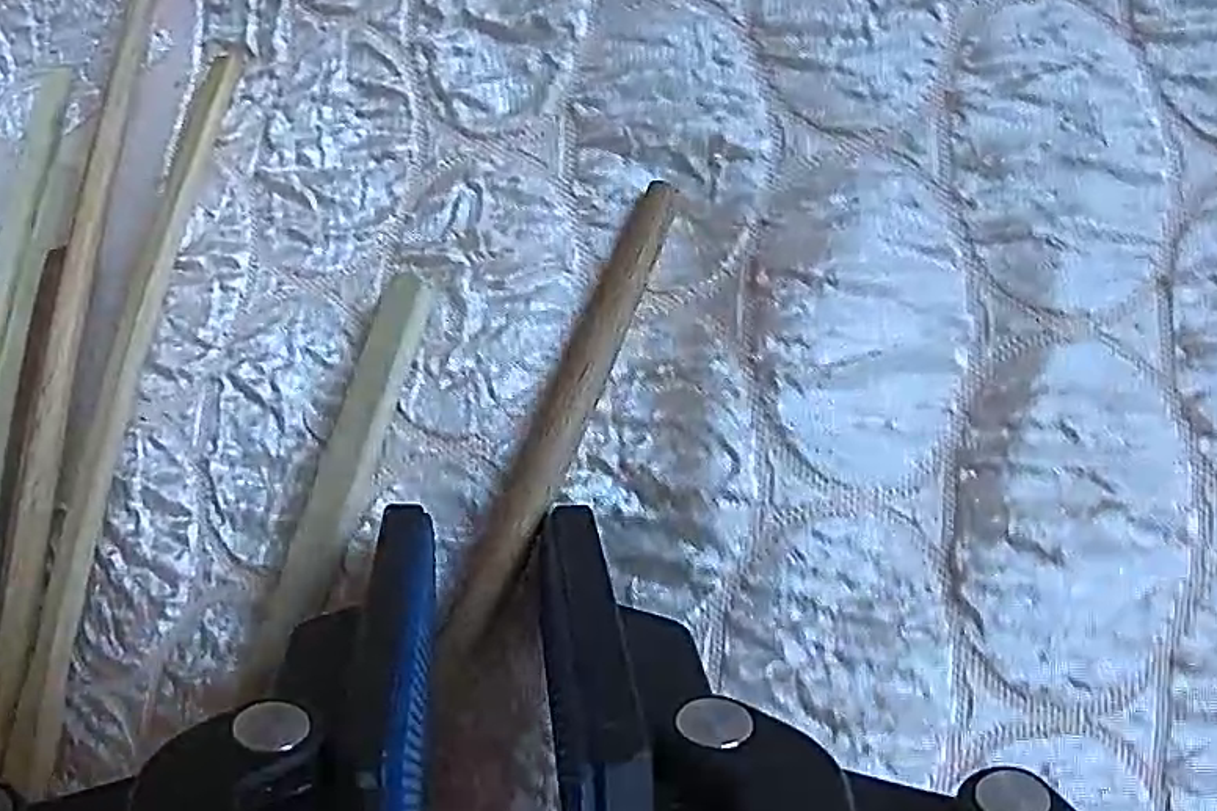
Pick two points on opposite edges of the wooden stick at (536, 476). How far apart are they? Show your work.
Physical span ≈ 7.0 cm
Endpoints: (457, 655), (666, 183)
Span in the image = √((666 - 457)² + (655 - 183)²) = 516 px
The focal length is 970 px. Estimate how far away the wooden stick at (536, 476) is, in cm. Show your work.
Depth = focal length · physical span / span in the image = 970 · 7.0 / 516 = 13.2 cm
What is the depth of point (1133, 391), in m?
0.097
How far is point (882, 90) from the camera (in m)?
0.121
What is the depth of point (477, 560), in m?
0.125
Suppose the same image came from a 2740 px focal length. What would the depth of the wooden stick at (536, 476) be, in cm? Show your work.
Depth = focal length · physical span / span in the image = 2740 · 7.0 / 516 = 37.2 cm
